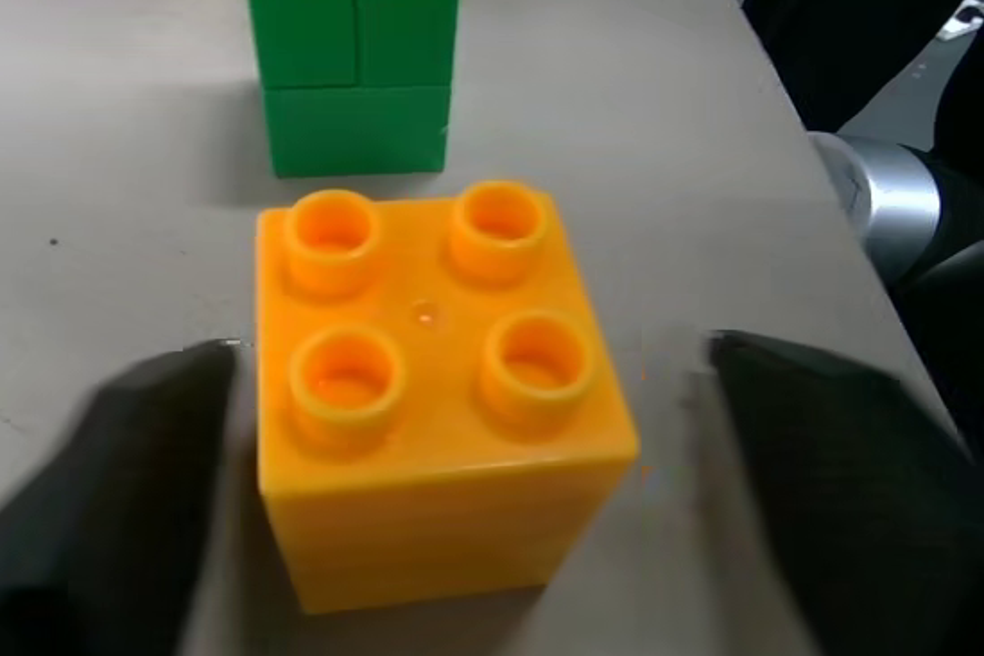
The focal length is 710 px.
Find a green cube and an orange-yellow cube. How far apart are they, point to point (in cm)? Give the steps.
Green cube: pixel (346, 29), depth ≈ 10.4 cm
Orange-yellow cube: pixel (431, 386), depth ≈ 6.7 cm
Gap in the image plane ≈ 5.1 cm
Depth gap = 10.4 − 6.7 = 3.7 cm
Straight-line distance = √(gap in the image plane² + depth gap²) = √(5.1² + 3.7²) = 6.3 cm
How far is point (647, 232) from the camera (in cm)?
11.9
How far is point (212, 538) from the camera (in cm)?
8.6
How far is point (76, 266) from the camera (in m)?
0.110
